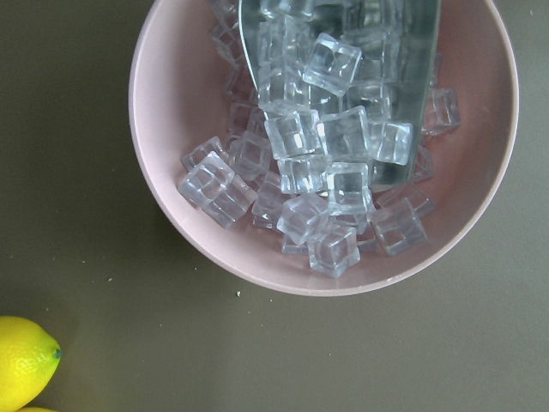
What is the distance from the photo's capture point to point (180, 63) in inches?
9.26

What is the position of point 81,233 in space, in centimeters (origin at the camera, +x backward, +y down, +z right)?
(-30.3, 2.2, -14.8)

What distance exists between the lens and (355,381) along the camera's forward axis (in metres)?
0.31

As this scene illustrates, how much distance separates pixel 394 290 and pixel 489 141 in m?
0.14

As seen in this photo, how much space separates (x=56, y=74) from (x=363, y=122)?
0.24 metres

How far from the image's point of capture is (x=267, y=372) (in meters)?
0.31

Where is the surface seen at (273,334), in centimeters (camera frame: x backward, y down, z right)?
(-30.6, 10.0, -0.2)

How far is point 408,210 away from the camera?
8.79 inches

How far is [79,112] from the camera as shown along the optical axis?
30.0 cm

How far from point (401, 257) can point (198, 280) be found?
15.7 cm

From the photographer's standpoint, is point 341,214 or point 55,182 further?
point 55,182

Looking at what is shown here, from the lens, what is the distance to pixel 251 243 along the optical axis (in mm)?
249

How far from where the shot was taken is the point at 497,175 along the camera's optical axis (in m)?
0.20

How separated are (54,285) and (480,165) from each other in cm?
30.8

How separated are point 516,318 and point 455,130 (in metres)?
0.16

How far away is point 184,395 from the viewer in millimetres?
307

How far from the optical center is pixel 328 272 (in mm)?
225

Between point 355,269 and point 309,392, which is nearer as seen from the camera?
point 355,269

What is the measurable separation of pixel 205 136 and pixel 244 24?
0.275ft

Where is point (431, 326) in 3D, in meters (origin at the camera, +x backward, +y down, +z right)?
(-0.306, 0.094, 0.120)

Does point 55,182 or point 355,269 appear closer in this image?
point 355,269
